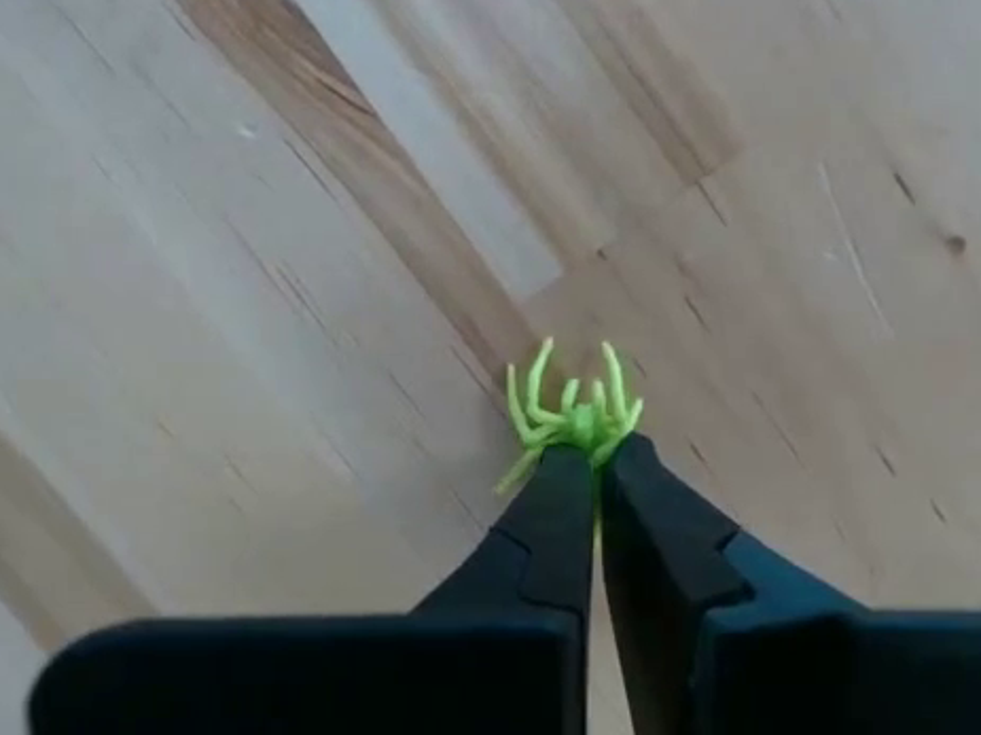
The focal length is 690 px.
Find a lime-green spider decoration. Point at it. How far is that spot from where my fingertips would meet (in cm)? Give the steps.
Where the fingertips would meet: at (602, 470), depth ≈ 10.9 cm
Lime-green spider decoration: at (590, 426), depth ≈ 9.9 cm
Forward = object depth − fingertip depth = 9.9 − 10.9 = -1.0 cm
Right of the fingertips ≈ -0.3 cm
Down from the fingertips ≈ -0.8 cm
Total distance = √(forward² + right² + down²) = √((-1.0)² + (-0.3)² + (-0.8)²) = 1.3 cm
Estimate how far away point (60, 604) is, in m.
0.121
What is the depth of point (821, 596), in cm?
6.1
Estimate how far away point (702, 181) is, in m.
0.090
